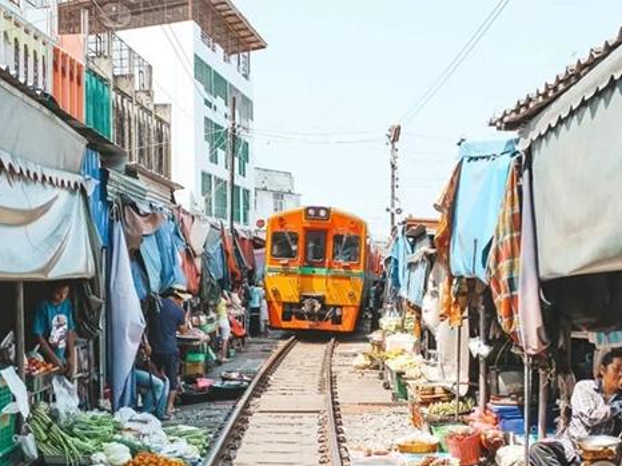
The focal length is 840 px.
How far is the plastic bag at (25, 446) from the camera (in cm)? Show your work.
Edge pixels: (24, 433), (30, 460)
True span: about 25.8 cm
Apparent span = sqrt((30 - 24)^2 + (460 - 433)^2) = 28 px
Depth = focal length * true span / apparent span = 840 * 25.8 / 28 = 774.0 cm
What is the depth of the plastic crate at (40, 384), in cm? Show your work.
Edge pixels: (25, 383), (51, 383)
True span: about 26.3 cm
Apparent span = 51 - 25 = 26 px
Depth = focal length * true span / apparent span = 840 * 26.3 / 26 = 849.7 cm
